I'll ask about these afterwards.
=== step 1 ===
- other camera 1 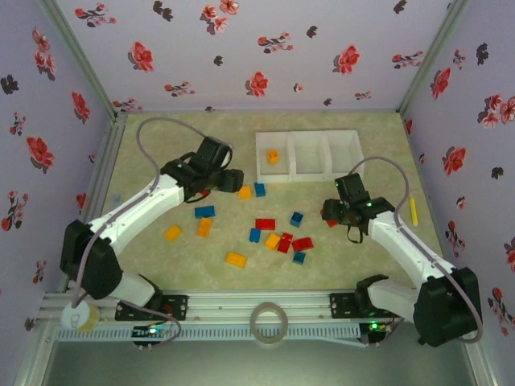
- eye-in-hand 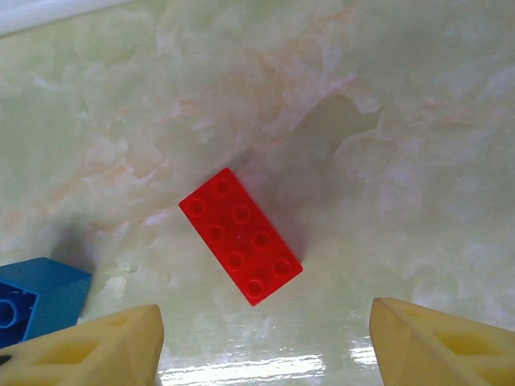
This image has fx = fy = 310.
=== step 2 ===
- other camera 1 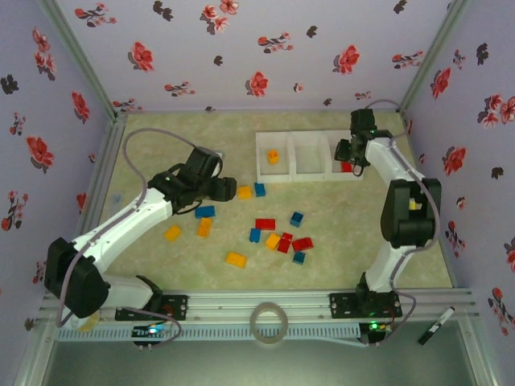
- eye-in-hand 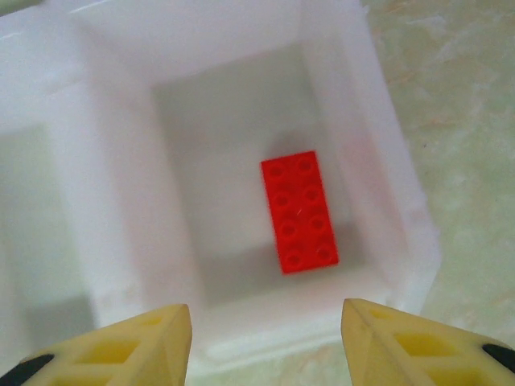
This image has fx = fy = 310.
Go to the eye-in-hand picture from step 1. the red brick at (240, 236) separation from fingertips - 6.4 centimeters
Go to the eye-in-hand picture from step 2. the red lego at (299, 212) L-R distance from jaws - 1.9 centimeters to the right
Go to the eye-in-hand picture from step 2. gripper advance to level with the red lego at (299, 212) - 8.0 centimeters
